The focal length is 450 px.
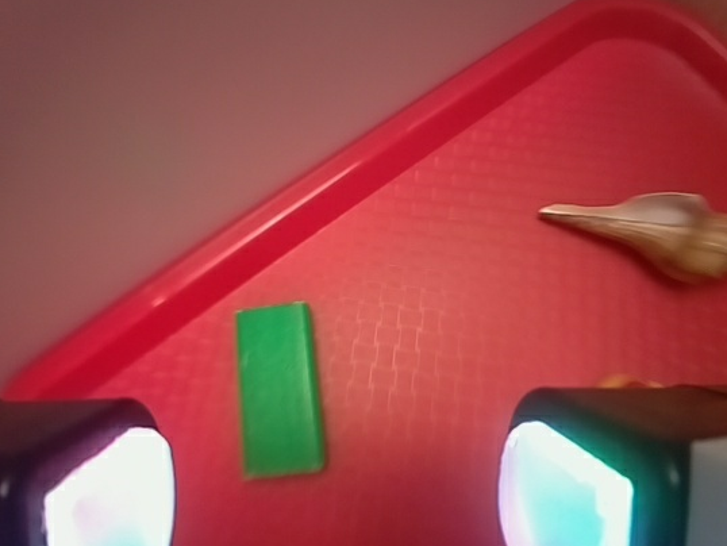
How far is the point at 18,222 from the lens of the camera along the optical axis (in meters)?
0.130

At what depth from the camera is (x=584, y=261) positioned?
0.196m

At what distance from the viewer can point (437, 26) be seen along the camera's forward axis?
0.181 m

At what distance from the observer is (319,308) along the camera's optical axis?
191mm

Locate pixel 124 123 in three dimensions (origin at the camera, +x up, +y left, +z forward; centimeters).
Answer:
(4.7, 7.4, 13.1)

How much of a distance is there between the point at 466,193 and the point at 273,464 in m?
0.141

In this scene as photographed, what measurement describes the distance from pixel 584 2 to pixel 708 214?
127mm

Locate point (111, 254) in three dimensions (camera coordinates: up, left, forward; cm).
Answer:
(0.7, 9.8, 16.5)

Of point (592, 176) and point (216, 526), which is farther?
point (592, 176)

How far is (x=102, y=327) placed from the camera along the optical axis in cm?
18.0

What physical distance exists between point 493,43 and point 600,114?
0.062m

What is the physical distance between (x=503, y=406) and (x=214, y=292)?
12.9 cm

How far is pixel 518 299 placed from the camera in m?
0.192

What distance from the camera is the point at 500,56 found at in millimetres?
214

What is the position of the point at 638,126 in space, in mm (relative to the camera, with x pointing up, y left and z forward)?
(70, -133, 216)

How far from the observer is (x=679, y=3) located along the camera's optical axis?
0.223m

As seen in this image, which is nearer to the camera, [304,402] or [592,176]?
[304,402]

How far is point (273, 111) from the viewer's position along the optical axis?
163 mm

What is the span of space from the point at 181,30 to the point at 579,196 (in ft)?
0.574

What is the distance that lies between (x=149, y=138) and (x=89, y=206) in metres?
0.032
